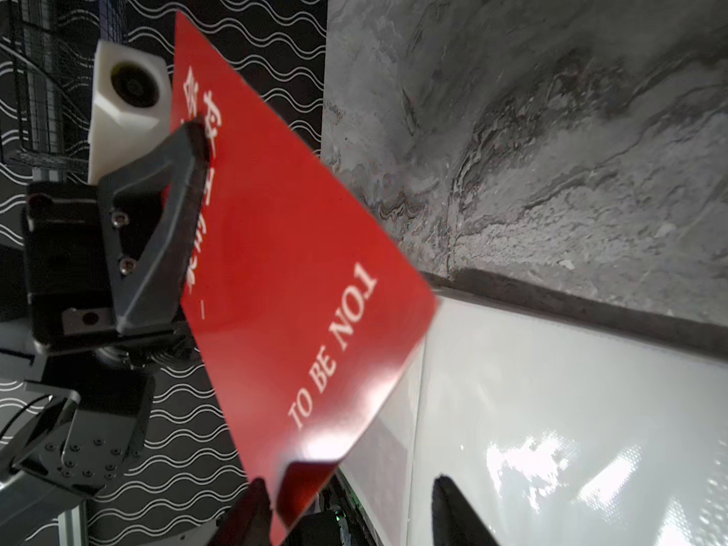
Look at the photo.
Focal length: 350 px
In the wrist camera view, aligning the jaws with the red card at (310, 307) takes a move of 1.0 centimetres to the left and 5.0 centimetres up.
Moving straight along its axis, the tool tip reaches the level of the red card at (310, 307) after 1.0 centimetres.
